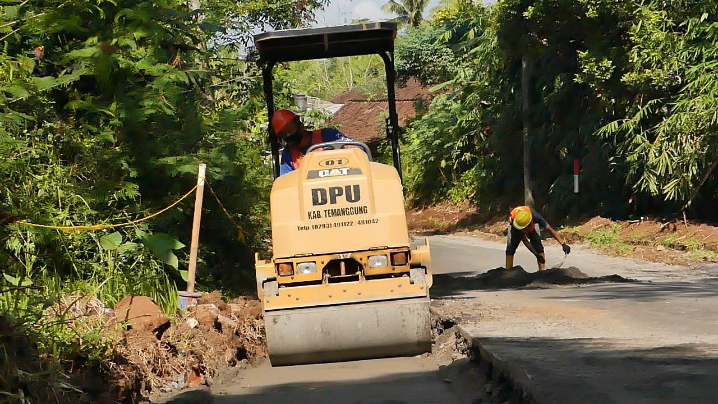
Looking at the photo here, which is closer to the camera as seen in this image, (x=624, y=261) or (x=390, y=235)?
(x=390, y=235)

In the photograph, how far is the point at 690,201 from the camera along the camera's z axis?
20.1m

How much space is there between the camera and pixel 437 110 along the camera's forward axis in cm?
3812

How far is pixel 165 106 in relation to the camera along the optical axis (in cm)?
1070

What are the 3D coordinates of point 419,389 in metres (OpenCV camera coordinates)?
(0.51, 1.58, 7.67)

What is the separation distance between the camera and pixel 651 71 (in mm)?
20438

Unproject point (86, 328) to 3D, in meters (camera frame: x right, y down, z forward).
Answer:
(-2.28, 1.06, 7.62)

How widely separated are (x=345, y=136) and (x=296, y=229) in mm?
2105

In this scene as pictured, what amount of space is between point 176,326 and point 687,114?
1373 cm

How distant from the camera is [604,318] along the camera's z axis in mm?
9336

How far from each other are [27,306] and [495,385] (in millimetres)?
3681

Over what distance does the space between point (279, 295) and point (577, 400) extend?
9.32 ft

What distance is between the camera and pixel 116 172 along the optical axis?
1051 centimetres

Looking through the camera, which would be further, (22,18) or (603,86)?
(603,86)

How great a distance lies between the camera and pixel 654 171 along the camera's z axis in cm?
2075

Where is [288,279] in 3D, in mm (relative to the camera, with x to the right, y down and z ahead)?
(-616, 669, 7902)

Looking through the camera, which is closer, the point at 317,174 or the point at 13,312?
the point at 13,312

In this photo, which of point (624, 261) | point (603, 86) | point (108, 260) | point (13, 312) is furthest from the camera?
point (603, 86)

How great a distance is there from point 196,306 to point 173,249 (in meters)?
1.11

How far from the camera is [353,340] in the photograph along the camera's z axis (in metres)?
7.67

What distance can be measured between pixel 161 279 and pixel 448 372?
3.75m

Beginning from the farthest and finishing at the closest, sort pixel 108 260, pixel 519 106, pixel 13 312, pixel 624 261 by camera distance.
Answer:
pixel 519 106
pixel 624 261
pixel 108 260
pixel 13 312

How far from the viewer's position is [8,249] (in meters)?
9.09
